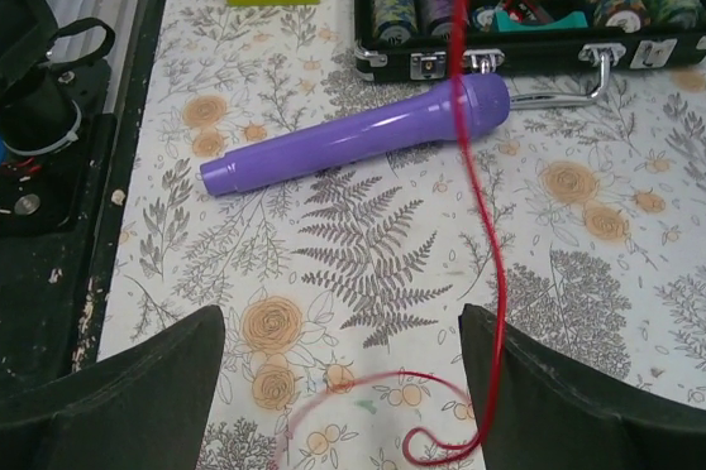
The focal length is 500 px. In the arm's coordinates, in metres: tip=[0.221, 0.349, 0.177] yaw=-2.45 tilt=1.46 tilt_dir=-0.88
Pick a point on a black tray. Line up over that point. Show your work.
Black tray: at (568, 51)
Spot straight below the gripper: (357, 441)
Gap right in the image ≈ 0.175 m
Gap up in the image ≈ 0.289 m
Image right, in the arm's axes = (cos(yaw), sin(yaw)) = (cos(-2.45), sin(-2.45)) = (-0.770, -0.638)
Image up, in the arm's axes = (-sin(yaw), cos(yaw)) = (0.638, -0.770)
Move = gap right × image right + gap up × image up = 0.175 × (-0.770, -0.638) + 0.289 × (0.638, -0.770) = (0.050, -0.334) m
Goal = tip + move = (0.221, 0.349) + (0.050, -0.334) = (0.271, 0.015) m
Length of the move = √(0.050² + (-0.334)²) = 0.338 m
Lined up already (within 0.02 m)? 0.338 ≥ 0.02, so no
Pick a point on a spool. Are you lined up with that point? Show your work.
Spool: at (672, 4)
Spot straight below the gripper: (357, 441)
Gap right in the image ≈ 0.259 m
Gap up in the image ≈ 0.318 m
Image right, in the arm's axes = (cos(yaw), sin(yaw)) = (cos(-2.45), sin(-2.45)) = (-0.770, -0.638)
Image up, in the arm's axes = (-sin(yaw), cos(yaw)) = (0.638, -0.770)
Move = gap right × image right + gap up × image up = 0.259 × (-0.770, -0.638) + 0.318 × (0.638, -0.770) = (0.003, -0.410) m
Goal = tip + move = (0.221, 0.349) + (0.003, -0.410) = (0.224, -0.061) m
Length of the move = √(0.003² + (-0.410)²) = 0.410 m
Lined up (within 0.02 m)? 0.410 ≥ 0.02, so no
